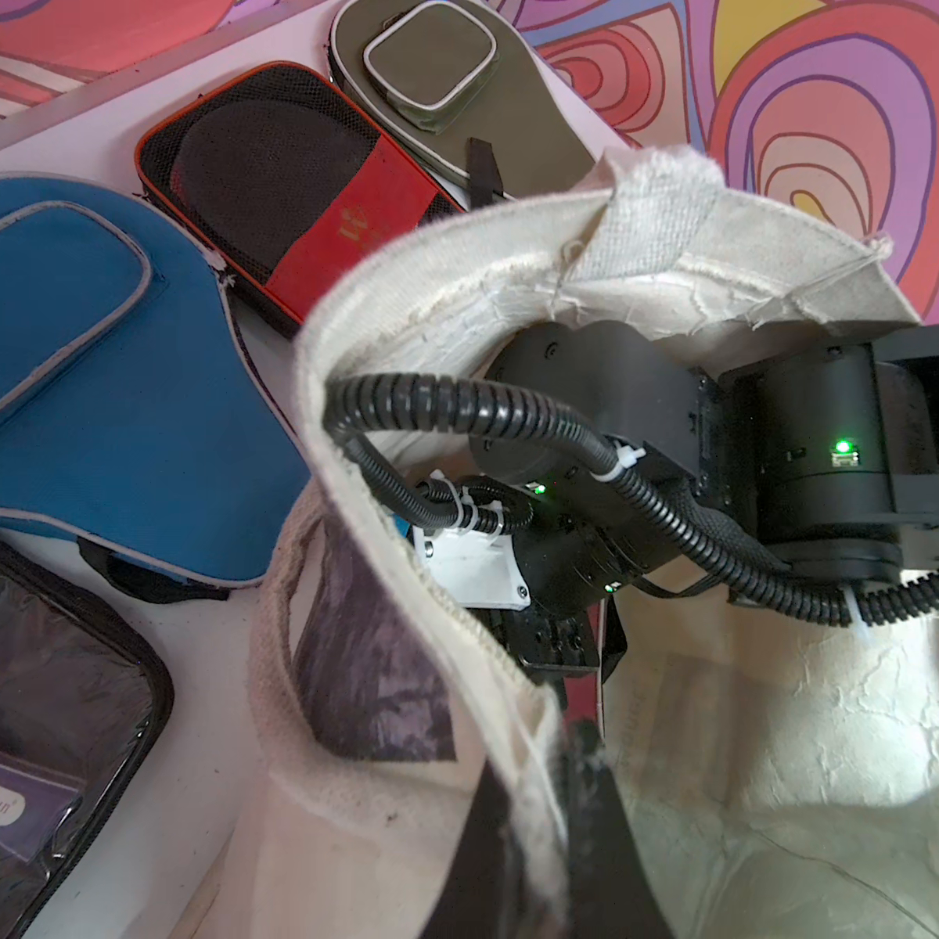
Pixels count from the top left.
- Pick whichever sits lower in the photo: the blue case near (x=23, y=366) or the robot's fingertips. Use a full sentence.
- The robot's fingertips are lower in the photo.
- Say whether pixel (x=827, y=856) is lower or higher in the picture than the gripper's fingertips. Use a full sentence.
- In the picture, pixel (x=827, y=856) appears lower than the gripper's fingertips.
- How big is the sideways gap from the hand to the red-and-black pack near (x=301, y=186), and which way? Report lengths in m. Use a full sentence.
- The lateral move that lines the hand up with the red-and-black pack near (x=301, y=186) is 0.173 m left.
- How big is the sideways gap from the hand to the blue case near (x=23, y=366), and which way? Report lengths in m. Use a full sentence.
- The lateral move that lines the hand up with the blue case near (x=23, y=366) is 0.283 m left.
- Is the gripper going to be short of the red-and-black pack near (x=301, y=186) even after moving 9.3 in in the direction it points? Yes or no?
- yes
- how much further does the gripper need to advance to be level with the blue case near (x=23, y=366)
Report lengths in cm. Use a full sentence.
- For the fingertips to be even with the blue case near (x=23, y=366), the arm must advance 22.0 cm.
